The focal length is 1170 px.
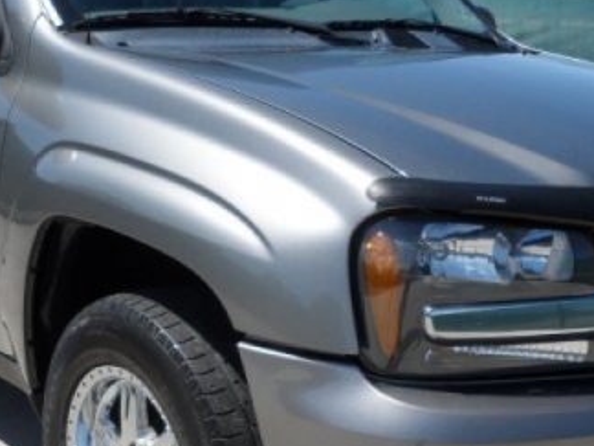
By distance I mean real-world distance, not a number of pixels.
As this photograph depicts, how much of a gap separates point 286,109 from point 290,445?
0.70m

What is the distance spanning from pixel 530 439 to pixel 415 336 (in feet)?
0.92

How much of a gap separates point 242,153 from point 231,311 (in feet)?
1.05

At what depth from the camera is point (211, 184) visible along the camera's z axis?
2.38 metres

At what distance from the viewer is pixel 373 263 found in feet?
7.01

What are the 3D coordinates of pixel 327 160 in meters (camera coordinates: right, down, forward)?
(0.06, -0.12, 2.23)

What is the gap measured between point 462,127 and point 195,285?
68cm

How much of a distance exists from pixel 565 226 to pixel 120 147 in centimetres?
101

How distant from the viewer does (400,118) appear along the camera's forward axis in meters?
2.46

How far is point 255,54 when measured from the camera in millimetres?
3002

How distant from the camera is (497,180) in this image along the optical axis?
222cm

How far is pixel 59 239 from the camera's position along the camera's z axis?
9.62 feet

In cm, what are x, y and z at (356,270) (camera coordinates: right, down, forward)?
(11, 9, 214)

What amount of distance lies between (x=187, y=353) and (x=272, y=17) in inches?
49.4

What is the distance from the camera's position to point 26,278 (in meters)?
2.98

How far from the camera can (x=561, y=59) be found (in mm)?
3594

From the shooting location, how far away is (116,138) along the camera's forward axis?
266 centimetres

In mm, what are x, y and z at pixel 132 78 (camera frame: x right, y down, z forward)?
(-375, -328, 2704)
